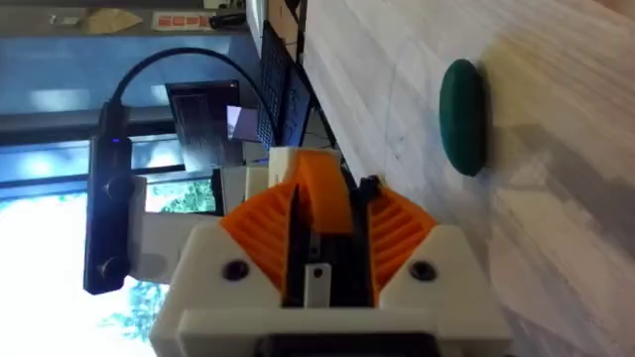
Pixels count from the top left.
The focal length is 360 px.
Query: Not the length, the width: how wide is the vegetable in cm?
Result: 3.8
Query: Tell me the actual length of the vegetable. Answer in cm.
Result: 9.0
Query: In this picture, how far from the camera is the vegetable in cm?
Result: 27.5
